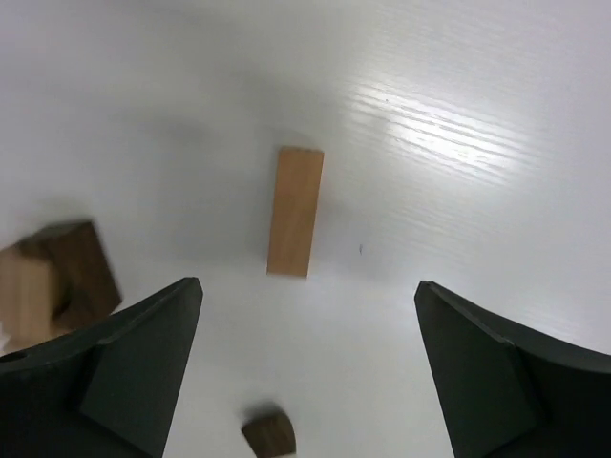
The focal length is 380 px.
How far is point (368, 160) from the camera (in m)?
0.216
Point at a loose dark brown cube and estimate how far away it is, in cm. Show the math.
Position in the image: (268, 434)
Edges: (249, 443), (293, 431)
Size in the image = sqrt((293 - 249)**2 + (443 - 431)**2) = 46 px
Real size ~ 3.3 cm
Depth = focal length * real size / size in the image = 380 * 3.3 / 46 = 27.3 cm
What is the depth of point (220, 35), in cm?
19.6
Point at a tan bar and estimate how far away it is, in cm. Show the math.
Position in the image: (297, 211)
Edges: (286, 275), (301, 148)
Size in the image = sqrt((301 - 286)**2 + (275 - 148)**2) = 128 px
Real size ~ 7.6 cm
Depth = focal length * real size / size in the image = 380 * 7.6 / 128 = 22.6 cm
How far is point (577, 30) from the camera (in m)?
0.191
